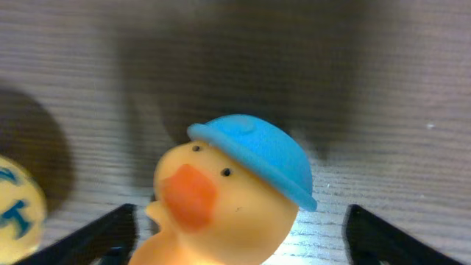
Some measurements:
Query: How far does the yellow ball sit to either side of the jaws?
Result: Best guess: 0.085 m left.
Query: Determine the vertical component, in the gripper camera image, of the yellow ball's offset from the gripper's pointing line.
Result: Offset is 0.003 m up.
